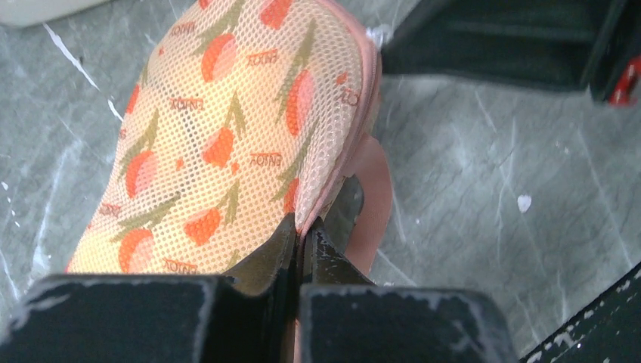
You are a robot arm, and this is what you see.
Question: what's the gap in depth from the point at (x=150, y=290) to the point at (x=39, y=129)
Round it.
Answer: 0.21 m

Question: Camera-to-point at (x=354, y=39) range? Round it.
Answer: 0.14 m

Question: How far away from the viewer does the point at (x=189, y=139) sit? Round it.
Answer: 0.18 m

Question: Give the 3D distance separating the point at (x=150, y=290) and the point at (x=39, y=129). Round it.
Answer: 0.29 m

